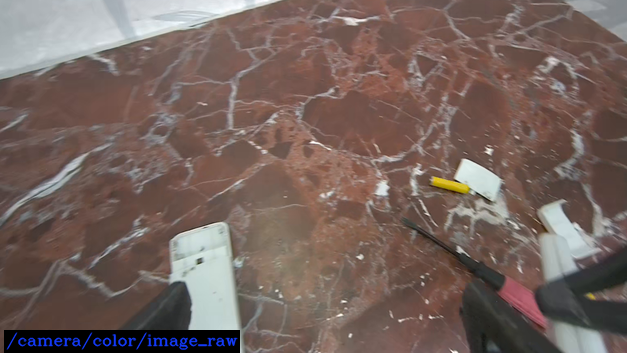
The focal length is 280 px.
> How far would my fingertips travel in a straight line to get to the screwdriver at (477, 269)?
248 millimetres
